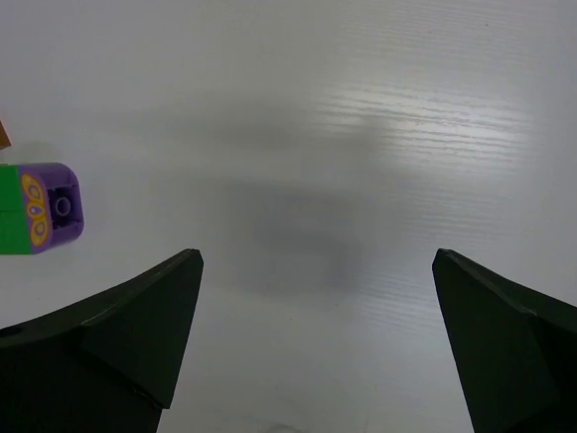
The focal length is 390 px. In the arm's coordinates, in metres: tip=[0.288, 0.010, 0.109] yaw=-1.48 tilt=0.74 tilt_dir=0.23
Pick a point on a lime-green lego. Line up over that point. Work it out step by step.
Lime-green lego: at (13, 228)
Where the gripper would land: (341, 207)
Error right in the image ~ -0.227 m
Error up in the image ~ -0.012 m
Image right, in the arm's axes = (cos(yaw), sin(yaw)) = (cos(-1.48), sin(-1.48)) = (0.091, -0.996)
Image up, in the arm's axes = (-sin(yaw), cos(yaw)) = (0.996, 0.091)
Move = error right * image right + error up * image up = -0.227 * (0.091, -0.996) + (-0.012) * (0.996, 0.091) = (-0.033, 0.225) m
New position = tip + move = (0.288, 0.010) + (-0.033, 0.225) = (0.255, 0.235) m
Length of the move = sqrt((-0.033)**2 + 0.225**2) = 0.227 m
Lined up before moving (within 0.02 m)? 0.227 >= 0.02, so no
